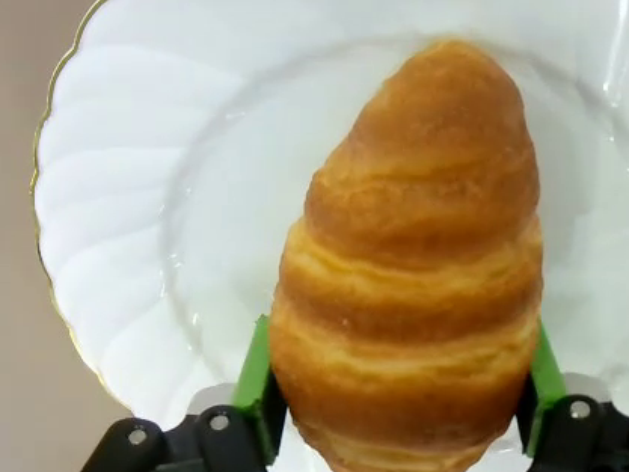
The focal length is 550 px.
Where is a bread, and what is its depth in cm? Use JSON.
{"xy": [411, 257], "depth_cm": 10.1}
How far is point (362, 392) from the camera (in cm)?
10.4
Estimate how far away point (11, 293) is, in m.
0.174
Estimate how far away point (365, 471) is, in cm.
11.8
